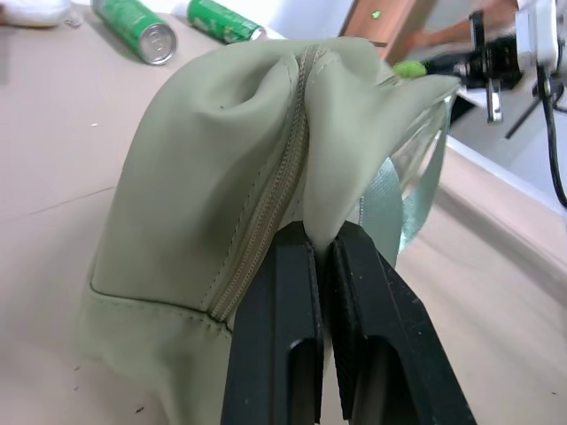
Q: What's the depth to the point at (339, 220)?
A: 0.081 m.
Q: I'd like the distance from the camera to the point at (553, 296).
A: 0.384 m.
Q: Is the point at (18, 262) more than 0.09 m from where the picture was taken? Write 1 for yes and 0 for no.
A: 1
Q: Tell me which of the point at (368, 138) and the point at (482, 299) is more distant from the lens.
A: The point at (482, 299).
